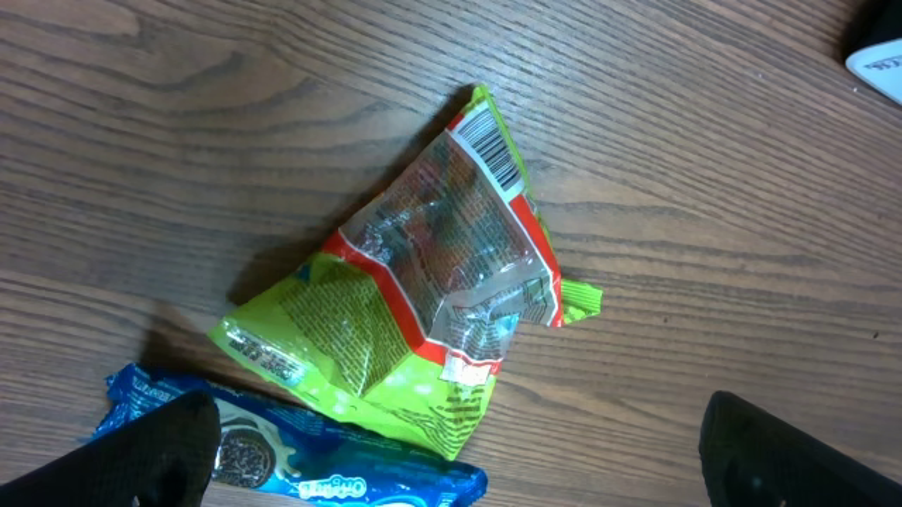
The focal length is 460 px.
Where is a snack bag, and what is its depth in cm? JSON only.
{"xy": [377, 333], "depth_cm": 20.3}
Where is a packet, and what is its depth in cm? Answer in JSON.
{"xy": [296, 455], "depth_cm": 22.2}
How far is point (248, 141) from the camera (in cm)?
20.1
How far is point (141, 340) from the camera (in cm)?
22.1
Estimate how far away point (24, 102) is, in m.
0.182
